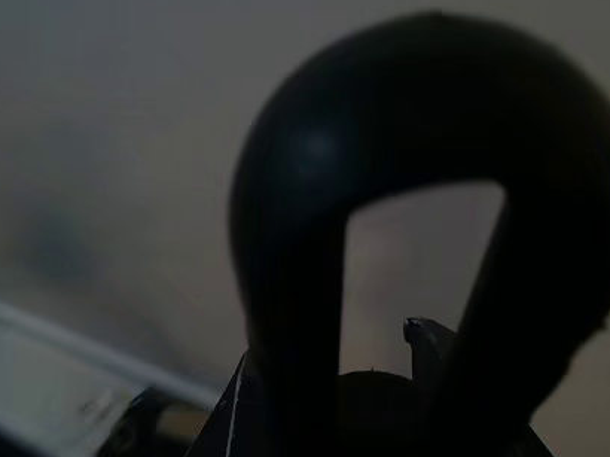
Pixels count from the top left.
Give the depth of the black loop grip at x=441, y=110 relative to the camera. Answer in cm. 5.0 cm.
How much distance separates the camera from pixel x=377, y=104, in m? 0.051 m.
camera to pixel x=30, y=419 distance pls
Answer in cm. 91.4 cm.
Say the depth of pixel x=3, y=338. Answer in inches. 40.7 in.
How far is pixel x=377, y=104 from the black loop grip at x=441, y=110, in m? 0.005 m.
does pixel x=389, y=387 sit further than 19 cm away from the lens Nope.
